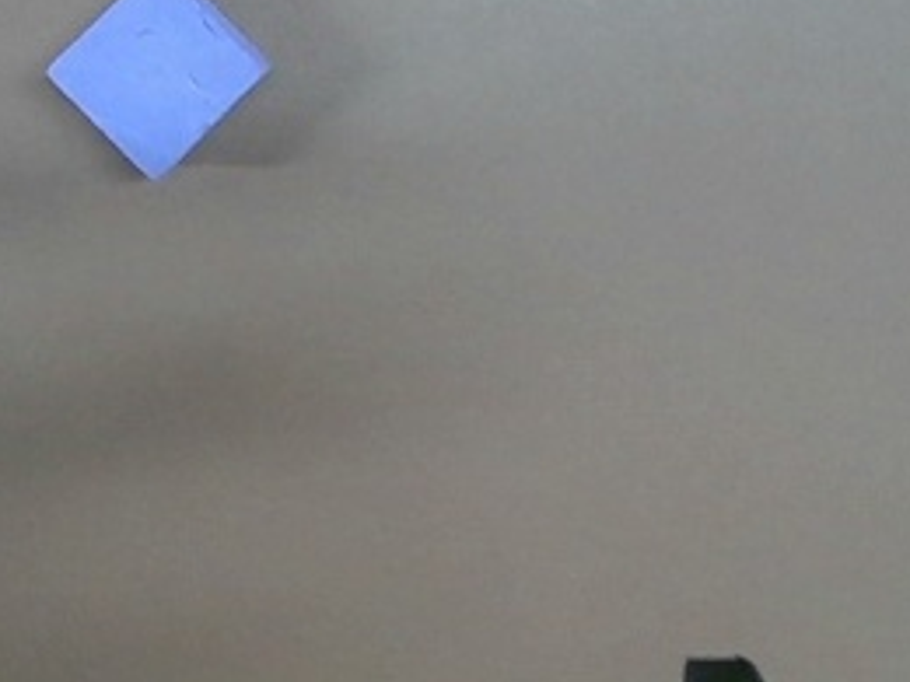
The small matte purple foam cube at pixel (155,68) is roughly six centimetres across.
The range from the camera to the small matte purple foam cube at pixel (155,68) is fifty centimetres.
